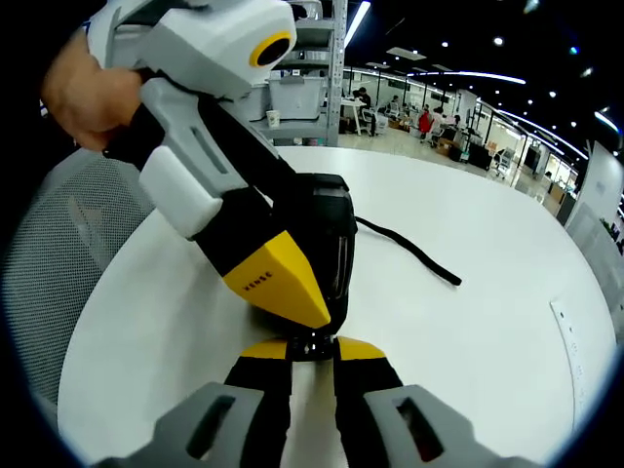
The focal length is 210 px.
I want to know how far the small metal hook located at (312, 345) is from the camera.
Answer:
11.0 cm
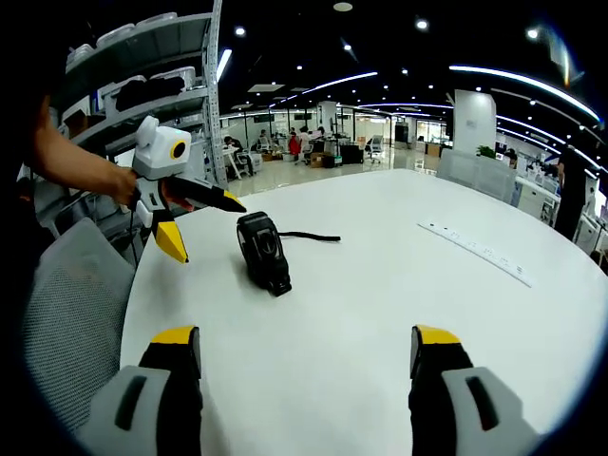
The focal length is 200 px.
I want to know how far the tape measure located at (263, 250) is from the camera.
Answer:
24.3 cm
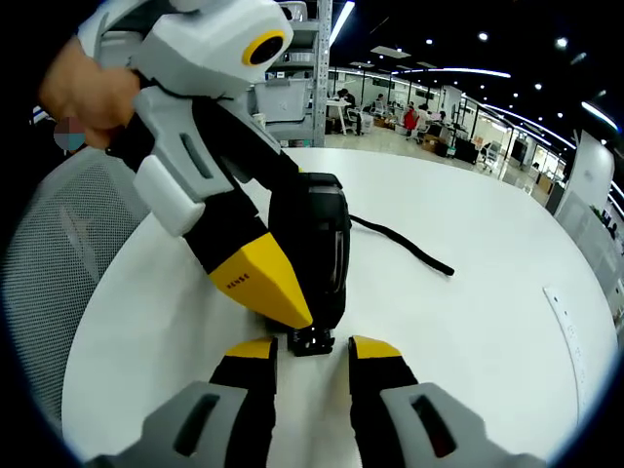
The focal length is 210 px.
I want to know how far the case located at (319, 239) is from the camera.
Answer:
10.4 cm
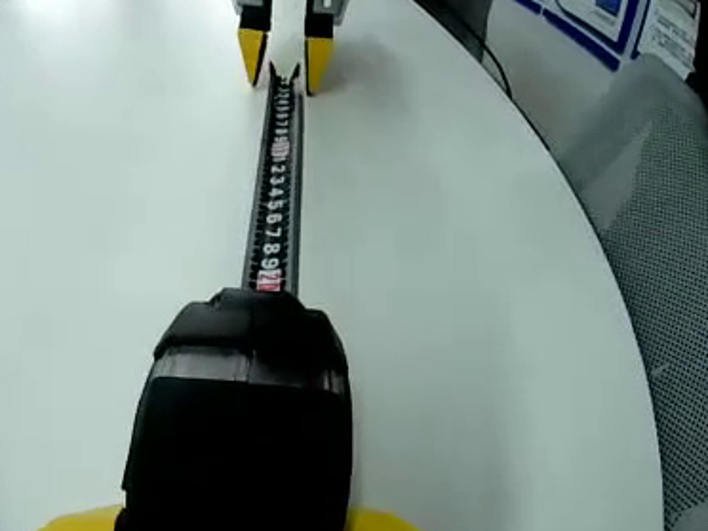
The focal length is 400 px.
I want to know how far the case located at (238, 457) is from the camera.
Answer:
6.9 cm
